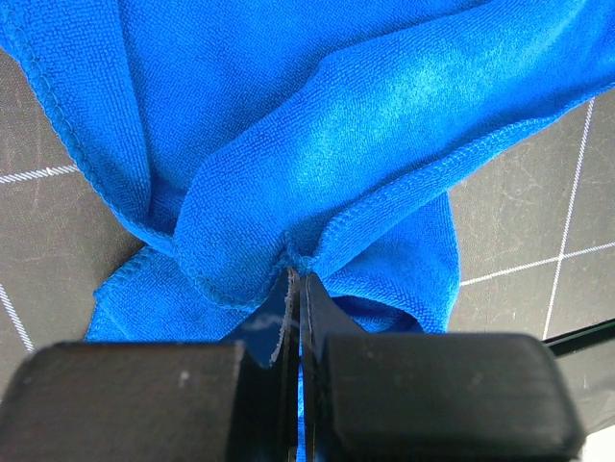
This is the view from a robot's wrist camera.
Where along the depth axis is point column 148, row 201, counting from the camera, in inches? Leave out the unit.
6.1
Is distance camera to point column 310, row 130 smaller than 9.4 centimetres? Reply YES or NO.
NO
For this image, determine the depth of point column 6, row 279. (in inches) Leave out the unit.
6.6
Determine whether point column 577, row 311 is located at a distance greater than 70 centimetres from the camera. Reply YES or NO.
NO
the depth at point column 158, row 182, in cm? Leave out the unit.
16.1
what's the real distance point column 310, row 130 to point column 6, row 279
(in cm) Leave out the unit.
15.1
